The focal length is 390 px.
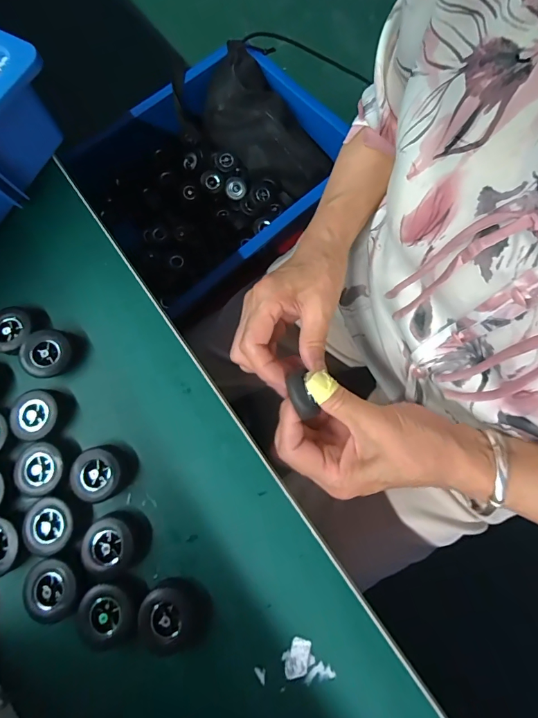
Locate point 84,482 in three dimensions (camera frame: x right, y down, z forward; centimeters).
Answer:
(-13.2, 8.3, 29.8)

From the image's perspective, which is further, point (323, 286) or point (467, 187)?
point (323, 286)

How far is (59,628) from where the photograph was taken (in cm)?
29.2

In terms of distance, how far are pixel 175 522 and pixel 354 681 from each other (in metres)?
0.15

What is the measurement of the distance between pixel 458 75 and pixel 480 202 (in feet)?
0.25

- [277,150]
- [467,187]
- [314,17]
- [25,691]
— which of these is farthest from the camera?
[314,17]

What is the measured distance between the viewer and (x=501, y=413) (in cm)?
31.8

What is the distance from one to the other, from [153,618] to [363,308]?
12.04 inches

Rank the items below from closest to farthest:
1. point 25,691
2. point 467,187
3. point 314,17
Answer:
point 467,187 → point 25,691 → point 314,17

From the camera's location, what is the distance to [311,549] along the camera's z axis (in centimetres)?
30.5

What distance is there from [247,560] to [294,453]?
0.08 meters

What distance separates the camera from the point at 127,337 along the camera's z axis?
32.5 centimetres

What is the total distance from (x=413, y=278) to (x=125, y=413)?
0.25 m

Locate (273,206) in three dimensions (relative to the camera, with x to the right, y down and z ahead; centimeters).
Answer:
(0.7, -24.9, 59.6)

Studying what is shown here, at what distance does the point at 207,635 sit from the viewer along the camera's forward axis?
295 millimetres

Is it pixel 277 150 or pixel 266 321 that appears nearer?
pixel 266 321

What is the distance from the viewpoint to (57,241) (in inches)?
13.46

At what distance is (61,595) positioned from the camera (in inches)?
11.51

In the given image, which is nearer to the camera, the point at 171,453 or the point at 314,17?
the point at 171,453

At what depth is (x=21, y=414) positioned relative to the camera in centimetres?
30.3

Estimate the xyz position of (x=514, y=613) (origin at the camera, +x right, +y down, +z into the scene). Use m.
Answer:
(0.827, 0.826, 1.513)

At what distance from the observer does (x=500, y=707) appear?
1.28m

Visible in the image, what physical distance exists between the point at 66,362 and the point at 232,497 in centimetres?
16.4
